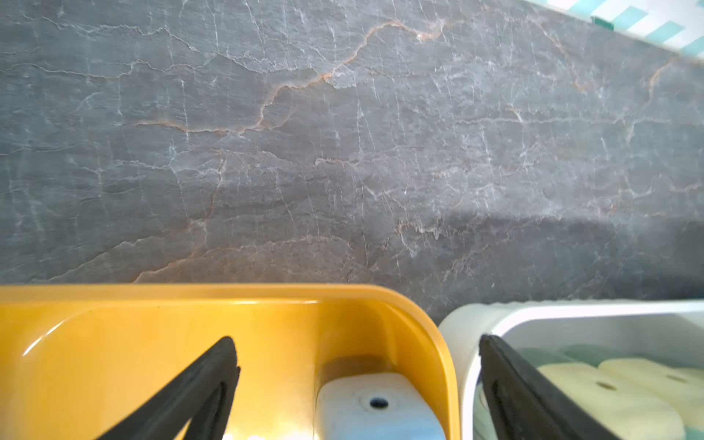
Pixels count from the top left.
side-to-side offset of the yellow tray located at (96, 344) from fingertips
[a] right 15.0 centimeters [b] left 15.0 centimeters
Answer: b
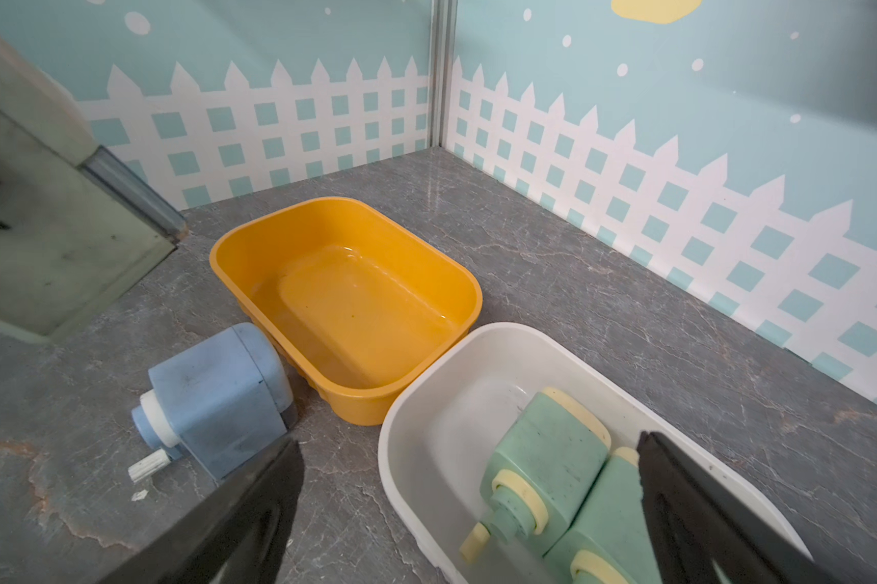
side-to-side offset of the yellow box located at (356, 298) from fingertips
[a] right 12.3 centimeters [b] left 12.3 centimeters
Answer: b
